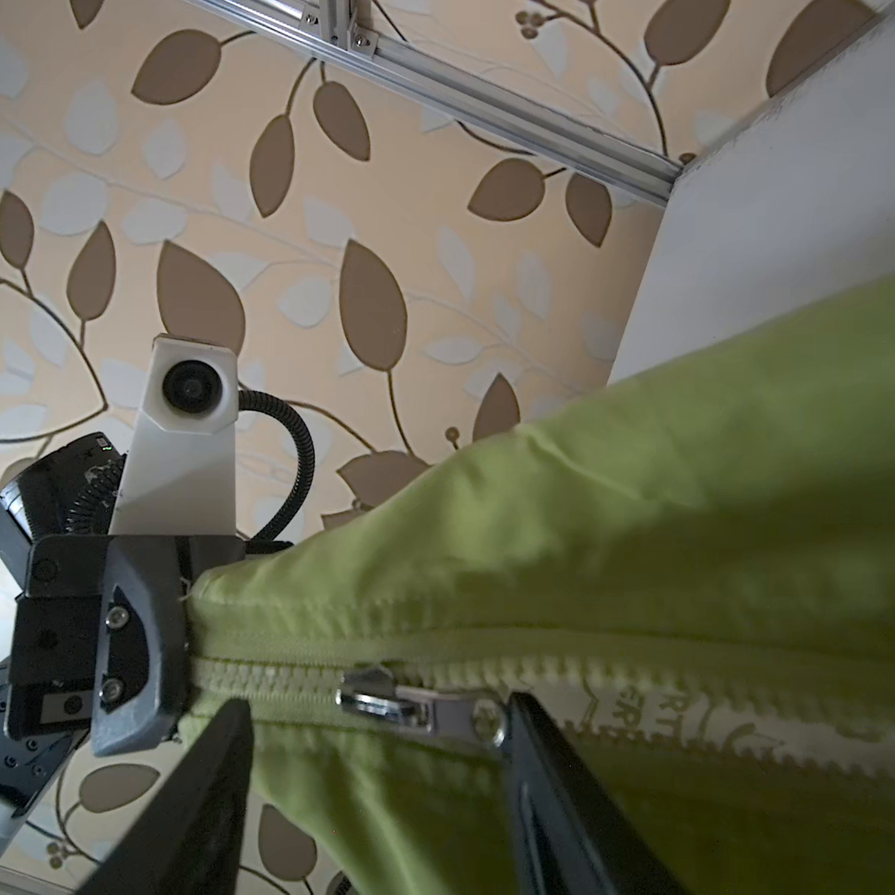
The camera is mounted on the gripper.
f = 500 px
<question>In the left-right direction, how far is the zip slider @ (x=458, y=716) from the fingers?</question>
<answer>1.6 centimetres right</answer>
